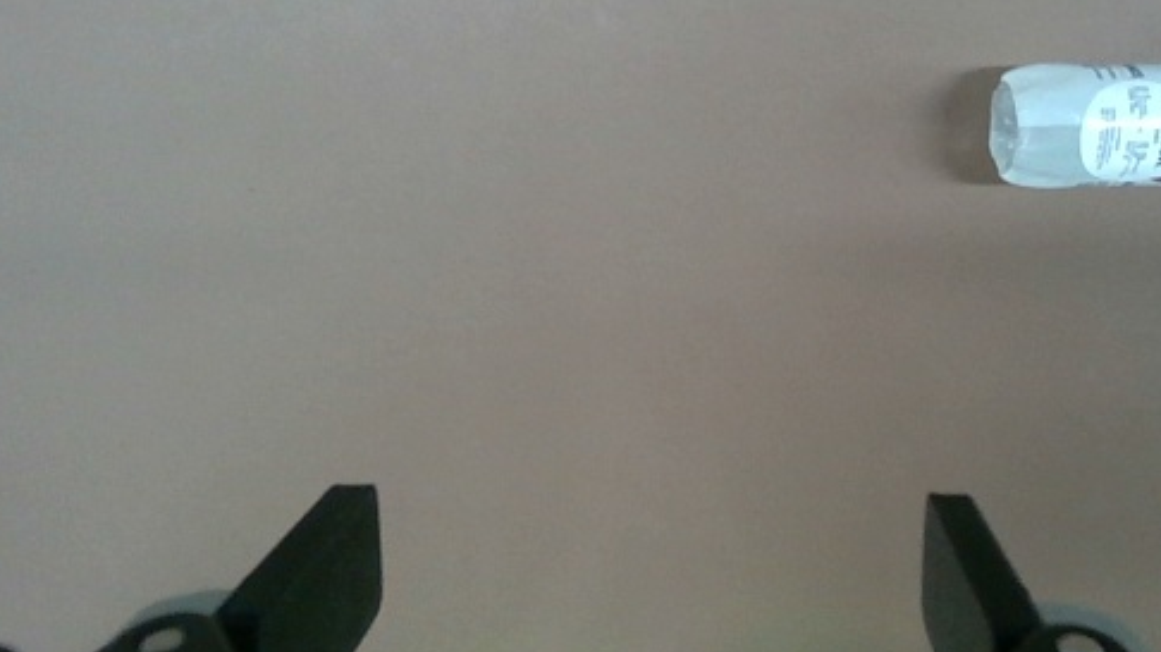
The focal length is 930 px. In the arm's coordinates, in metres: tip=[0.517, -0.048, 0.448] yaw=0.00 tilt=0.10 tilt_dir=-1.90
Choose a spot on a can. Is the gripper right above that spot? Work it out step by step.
Can: pixel (1073, 125)
Where the gripper would land: (718, 166)
Offset right in the image ≈ 0.205 m
Offset up in the image ≈ 0.032 m
Image right, in the arm's axes = (cos(yaw), sin(yaw)) = (cos(0.00), sin(0.00)) = (1.000, 0.000)
Image up, in the arm's axes = (-sin(yaw), cos(yaw)) = (0.000, 1.000)
Move = offset right · image right + offset up · image up = 0.205 · (1.000, 0.000) + 0.032 · (0.000, 1.000) = (0.205, 0.032) m
Goal = tip + move = (0.517, -0.048) + (0.205, 0.032) = (0.722, -0.016) m
Length of the move = √(0.205² + 0.032²) = 0.207 m
Lined up (within 0.02 m)? 0.207 ≥ 0.02, so no
